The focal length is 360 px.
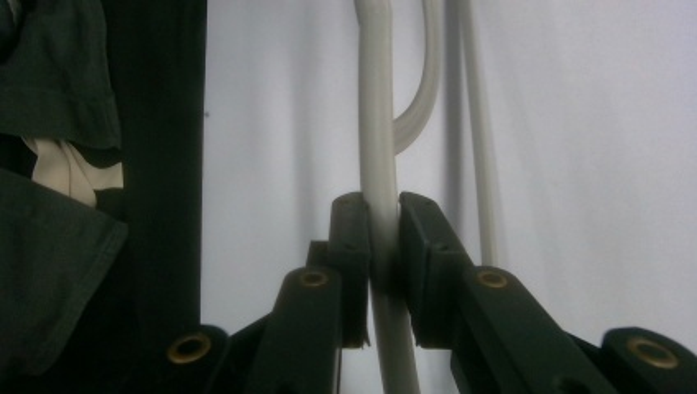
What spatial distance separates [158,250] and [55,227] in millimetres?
82

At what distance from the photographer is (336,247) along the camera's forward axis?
74 mm

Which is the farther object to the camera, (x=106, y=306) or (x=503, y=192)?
(x=106, y=306)

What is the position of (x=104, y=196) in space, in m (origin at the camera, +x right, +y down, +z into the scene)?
(-0.180, -0.001, 0.263)

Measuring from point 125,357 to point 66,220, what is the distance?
0.336ft

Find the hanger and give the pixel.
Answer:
[375,107]

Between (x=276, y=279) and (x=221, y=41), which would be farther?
(x=221, y=41)

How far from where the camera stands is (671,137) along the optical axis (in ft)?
0.656

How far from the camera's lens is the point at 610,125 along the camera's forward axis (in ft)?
0.663

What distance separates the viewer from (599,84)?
208mm

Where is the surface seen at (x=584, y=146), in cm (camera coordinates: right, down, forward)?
(13.3, -2.8, 20.0)

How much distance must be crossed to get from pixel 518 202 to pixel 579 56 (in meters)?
0.100

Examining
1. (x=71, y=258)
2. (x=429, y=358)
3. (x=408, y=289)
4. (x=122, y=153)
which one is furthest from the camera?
(x=122, y=153)

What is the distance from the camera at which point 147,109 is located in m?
0.264

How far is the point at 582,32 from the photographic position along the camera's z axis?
21.6cm

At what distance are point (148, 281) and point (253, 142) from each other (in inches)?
4.59

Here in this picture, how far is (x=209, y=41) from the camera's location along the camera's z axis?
0.218 m

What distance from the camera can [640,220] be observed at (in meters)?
0.190
